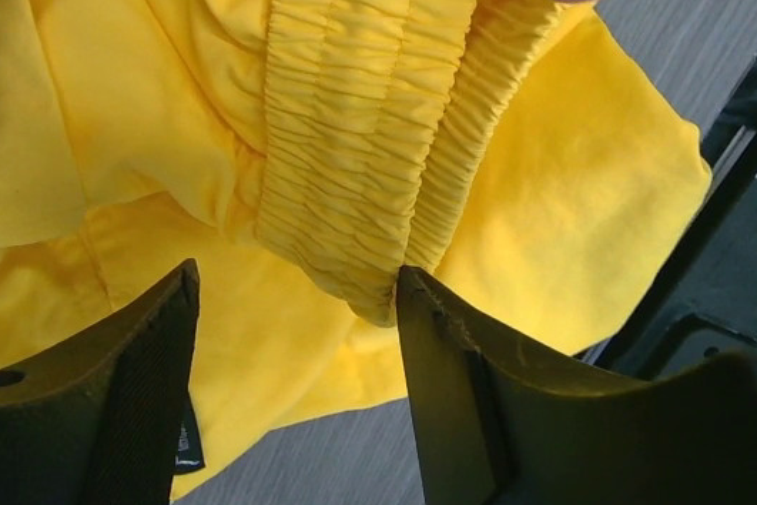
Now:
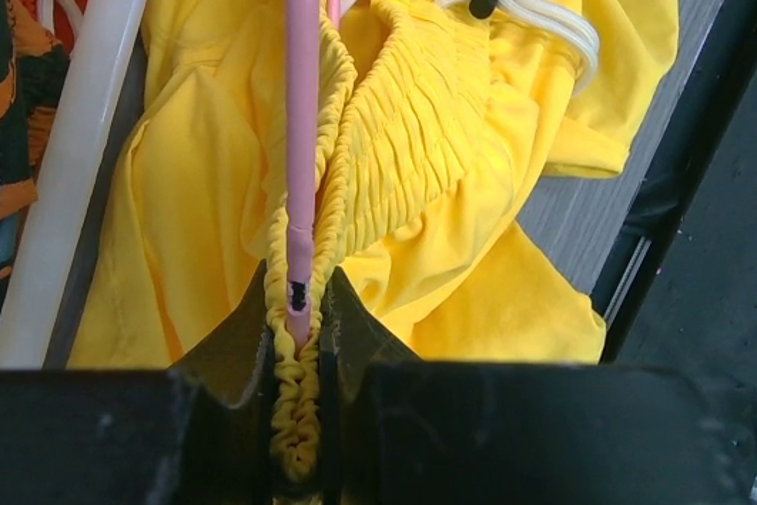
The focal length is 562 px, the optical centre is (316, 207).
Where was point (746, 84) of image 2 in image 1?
out of view
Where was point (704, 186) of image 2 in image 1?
out of view
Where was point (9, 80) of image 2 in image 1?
out of view
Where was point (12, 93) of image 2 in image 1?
out of view
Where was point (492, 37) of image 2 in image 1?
out of view
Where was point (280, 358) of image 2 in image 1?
on the gripper
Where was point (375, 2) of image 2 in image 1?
out of view
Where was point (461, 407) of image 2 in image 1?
on the gripper
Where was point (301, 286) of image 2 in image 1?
moved
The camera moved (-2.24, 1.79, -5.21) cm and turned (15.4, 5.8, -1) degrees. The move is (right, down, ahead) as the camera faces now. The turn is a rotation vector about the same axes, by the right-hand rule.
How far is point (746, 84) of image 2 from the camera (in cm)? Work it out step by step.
In image 1: out of view, so can't triangulate
Depth by eye: about 27.7 cm
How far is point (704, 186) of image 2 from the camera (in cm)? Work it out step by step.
In image 1: out of view, so can't triangulate
Depth by eye: about 27.9 cm
